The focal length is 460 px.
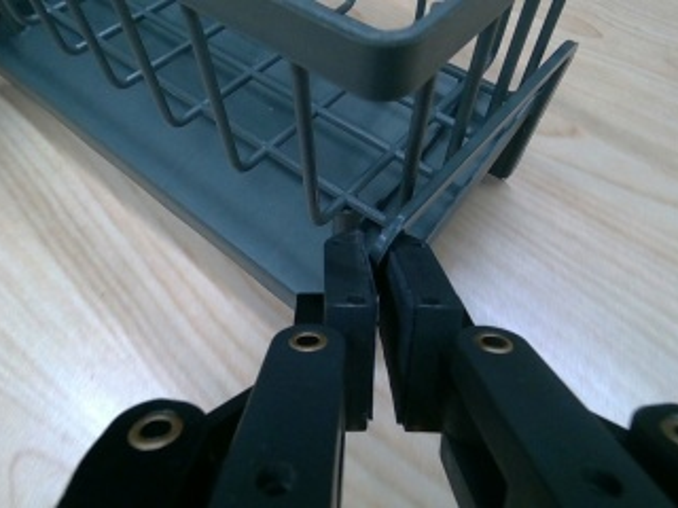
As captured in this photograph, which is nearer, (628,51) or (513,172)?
(513,172)

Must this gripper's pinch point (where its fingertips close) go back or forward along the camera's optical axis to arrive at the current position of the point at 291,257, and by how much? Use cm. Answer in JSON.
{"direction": "forward", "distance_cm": 2.2}

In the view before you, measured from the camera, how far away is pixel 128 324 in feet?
0.53

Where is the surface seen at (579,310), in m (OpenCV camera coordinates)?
(0.079, 0.019, 0.152)

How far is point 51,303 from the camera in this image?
16.7cm

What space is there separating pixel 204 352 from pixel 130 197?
0.08m

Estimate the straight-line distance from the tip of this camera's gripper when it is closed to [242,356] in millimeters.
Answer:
63

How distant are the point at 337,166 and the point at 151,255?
0.08 meters

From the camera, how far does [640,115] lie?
0.19 metres

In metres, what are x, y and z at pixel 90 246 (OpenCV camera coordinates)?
(-0.097, -0.003, 0.178)

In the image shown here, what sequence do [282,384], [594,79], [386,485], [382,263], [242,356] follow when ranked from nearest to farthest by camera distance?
[282,384], [382,263], [386,485], [242,356], [594,79]

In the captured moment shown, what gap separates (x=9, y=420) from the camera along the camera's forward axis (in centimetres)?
14.9

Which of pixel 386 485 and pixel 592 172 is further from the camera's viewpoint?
pixel 592 172

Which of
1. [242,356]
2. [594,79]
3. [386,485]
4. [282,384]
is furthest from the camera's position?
[594,79]

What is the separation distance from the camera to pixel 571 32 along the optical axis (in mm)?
215

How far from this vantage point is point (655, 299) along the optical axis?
0.500 ft

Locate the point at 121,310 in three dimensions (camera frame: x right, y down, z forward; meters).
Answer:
(-0.078, 0.020, 0.164)

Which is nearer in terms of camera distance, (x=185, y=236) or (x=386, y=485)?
(x=386, y=485)

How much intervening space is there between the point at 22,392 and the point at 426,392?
144 millimetres

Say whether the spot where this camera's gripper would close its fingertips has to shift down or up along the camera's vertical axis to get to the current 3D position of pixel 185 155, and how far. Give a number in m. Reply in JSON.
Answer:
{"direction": "up", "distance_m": 0.042}

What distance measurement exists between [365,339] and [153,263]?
0.12 metres

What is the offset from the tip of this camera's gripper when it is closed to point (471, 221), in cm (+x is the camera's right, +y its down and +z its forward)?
(4.2, -1.9, 5.9)

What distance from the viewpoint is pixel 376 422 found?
141 millimetres

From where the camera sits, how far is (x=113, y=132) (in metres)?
0.17

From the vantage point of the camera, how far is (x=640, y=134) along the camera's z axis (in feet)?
0.60

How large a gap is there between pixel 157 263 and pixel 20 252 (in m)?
0.06

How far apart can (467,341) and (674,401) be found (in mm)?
109
